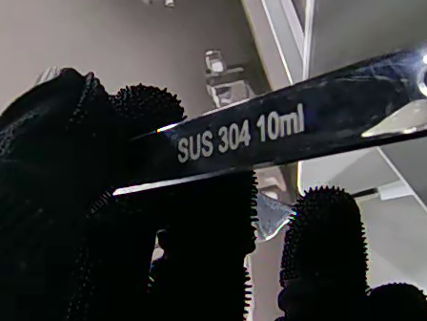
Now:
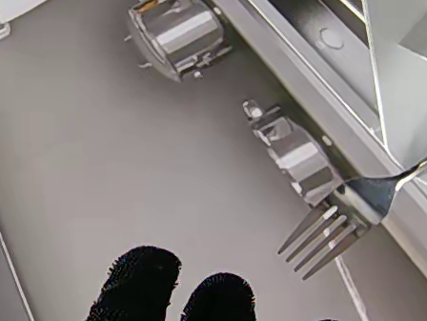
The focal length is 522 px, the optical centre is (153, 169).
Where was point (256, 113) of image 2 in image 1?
[217, 67]
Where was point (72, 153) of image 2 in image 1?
[6, 47]
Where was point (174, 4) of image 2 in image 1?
out of view
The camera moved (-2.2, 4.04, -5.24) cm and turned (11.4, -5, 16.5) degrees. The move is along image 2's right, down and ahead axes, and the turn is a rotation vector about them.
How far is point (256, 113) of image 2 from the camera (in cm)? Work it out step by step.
Same point in image 1: (217, 67)
Lens distortion: small
Without the rotation = (217, 67) rotated by (-11.4, 5, -16.5) degrees = (245, 150)
Disparity in y = 150 − 113 = 37 px
Pixels from centre = 150 − 169 = -19 px
Depth = (focal length × move down − pixels from centre × move ahead) / disparity = (522 × 4.04 − (-19) × (-5.24)) / 37 = (2108.88 − 99.56) / 37 = 2009.32 / 37 = 54.3 cm
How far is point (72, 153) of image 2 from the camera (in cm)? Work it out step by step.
Same point in image 1: (6, 47)
Lens distortion: small
Without the rotation = (6, 47) rotated by (-11.4, 5, -16.5) degrees = (43, 191)
Disparity in y = 191 − 153 = 38 px
Pixels from centre = 191 − 169 = 22 px
Depth = (focal length × move down − pixels from centre × move ahead) / disparity = (522 × 4.04 − 22 × (-5.24)) / 38 = (2108.88 − (-115.28)) / 38 = 2224.16 / 38 = 58.5 cm
